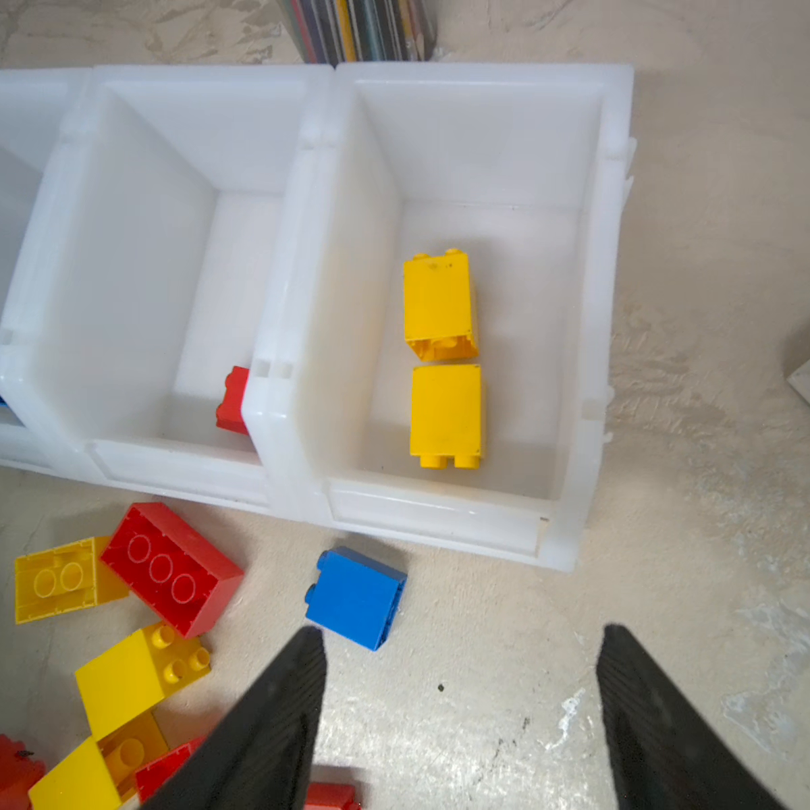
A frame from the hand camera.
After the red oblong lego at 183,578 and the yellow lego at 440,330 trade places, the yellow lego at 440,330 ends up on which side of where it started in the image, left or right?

Left.

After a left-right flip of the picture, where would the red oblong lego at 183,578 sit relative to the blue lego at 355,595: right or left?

Right.

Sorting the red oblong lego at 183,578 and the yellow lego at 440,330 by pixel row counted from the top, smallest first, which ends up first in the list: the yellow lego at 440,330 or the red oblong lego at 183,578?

The yellow lego.

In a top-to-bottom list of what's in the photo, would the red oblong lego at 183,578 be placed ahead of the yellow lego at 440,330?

No.

